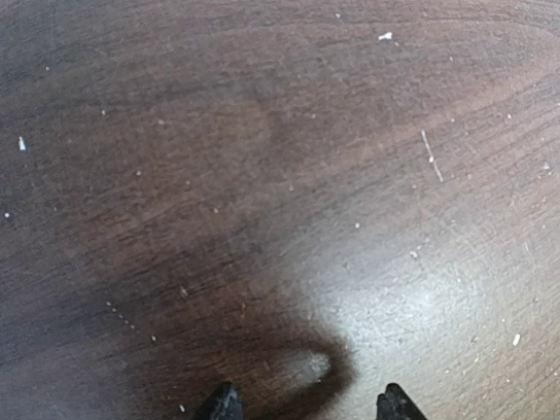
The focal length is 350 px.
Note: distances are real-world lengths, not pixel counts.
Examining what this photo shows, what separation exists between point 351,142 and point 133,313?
8.2 cm

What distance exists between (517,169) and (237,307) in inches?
4.60

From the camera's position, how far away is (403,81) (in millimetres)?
105

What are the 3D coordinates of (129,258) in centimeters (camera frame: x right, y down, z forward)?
(-4.3, 1.3, 9.1)

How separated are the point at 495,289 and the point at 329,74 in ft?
0.328

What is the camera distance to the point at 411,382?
106 mm

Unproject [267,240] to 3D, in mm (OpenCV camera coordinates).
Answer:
(-4, 9, 98)

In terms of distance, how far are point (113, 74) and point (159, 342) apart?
79 millimetres

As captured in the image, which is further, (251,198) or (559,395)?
(559,395)

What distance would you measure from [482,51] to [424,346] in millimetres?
116

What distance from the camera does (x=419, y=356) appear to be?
0.350 ft

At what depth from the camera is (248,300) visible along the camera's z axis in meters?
0.097

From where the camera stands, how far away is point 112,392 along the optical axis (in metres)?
0.089

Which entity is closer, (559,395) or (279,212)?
(279,212)

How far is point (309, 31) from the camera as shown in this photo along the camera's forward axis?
0.100m

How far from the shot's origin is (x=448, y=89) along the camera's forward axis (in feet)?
0.356

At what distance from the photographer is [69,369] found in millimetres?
87

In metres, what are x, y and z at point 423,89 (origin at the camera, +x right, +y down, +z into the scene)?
(0.049, -0.042, 0.107)

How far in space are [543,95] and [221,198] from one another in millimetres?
144

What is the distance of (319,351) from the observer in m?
0.100
